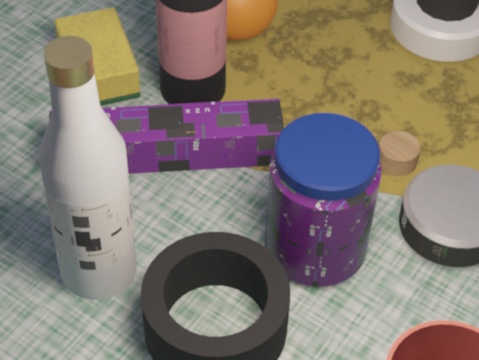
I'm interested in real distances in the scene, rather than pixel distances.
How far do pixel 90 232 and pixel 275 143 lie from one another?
7.95 inches

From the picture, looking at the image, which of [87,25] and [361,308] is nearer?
[361,308]

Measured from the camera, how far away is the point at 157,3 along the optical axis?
0.870m

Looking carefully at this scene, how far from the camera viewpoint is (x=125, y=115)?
0.881 m

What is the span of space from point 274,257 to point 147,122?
0.174 m

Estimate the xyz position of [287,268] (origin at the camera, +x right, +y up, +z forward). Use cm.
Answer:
(3.7, -6.8, 81.3)

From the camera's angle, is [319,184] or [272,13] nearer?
[319,184]

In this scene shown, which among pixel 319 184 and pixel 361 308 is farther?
pixel 361 308

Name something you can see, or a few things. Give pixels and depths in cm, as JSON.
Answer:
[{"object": "cylinder", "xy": [399, 153], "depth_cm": 88.7}, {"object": "bottle", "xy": [85, 178], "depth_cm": 70.5}]

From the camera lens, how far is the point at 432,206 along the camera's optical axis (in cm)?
83.2

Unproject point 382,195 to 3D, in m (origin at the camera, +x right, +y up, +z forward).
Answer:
(0.120, -0.013, 0.885)

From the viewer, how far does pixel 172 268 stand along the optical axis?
77.5 centimetres

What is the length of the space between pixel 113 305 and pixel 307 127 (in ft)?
0.665

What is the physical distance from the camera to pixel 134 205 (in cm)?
87.3

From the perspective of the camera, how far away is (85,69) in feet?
2.143

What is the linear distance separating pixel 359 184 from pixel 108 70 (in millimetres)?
290

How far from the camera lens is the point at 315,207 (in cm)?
74.5

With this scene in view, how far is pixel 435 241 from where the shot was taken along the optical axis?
816mm
